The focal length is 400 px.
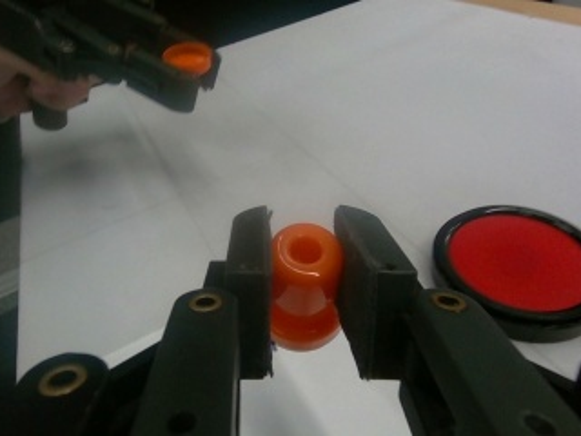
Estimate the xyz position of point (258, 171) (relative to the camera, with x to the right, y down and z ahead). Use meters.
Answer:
(-0.022, -0.032, 0.273)

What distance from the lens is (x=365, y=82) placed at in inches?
13.69

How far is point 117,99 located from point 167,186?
0.18 m

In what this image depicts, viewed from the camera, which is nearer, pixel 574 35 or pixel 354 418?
pixel 354 418

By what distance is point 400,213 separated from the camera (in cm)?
22.6

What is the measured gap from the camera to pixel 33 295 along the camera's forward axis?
0.700 feet

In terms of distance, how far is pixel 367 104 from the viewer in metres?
0.32

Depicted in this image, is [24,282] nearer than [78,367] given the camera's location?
No

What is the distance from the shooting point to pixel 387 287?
0.07 m

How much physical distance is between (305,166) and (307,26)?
0.28m

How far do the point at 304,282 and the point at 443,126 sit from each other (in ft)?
0.79

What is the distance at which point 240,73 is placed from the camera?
15.73 inches

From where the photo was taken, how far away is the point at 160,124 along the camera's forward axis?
34.3cm

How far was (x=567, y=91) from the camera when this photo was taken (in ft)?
0.97

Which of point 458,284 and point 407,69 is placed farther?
point 407,69

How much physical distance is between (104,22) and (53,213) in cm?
13.1

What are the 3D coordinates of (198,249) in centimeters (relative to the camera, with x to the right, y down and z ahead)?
(-5.3, 1.8, 22.4)

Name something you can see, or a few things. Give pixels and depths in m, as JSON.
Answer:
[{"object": "orange stamp", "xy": [304, 282], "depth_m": 0.083}]
